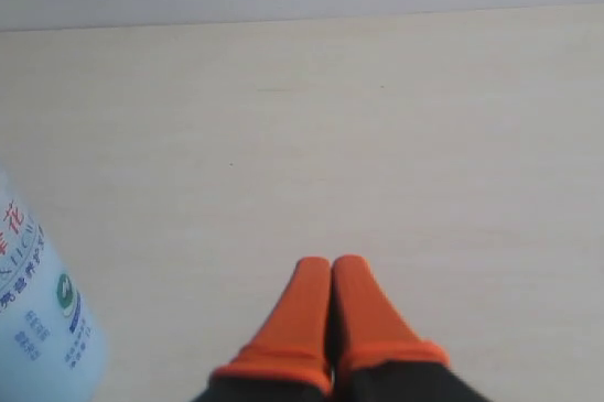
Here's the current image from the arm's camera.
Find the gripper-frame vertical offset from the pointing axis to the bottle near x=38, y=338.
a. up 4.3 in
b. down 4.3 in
b
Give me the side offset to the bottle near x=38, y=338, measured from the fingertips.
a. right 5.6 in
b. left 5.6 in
b
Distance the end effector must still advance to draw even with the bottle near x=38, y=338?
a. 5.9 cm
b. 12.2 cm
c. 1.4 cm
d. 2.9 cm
b
